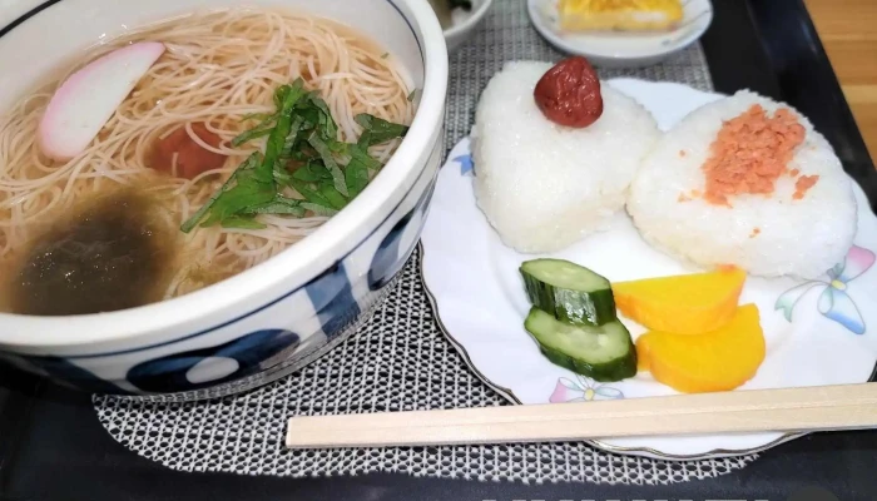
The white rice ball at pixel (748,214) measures 3 in across.
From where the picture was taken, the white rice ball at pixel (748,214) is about 13 in away.
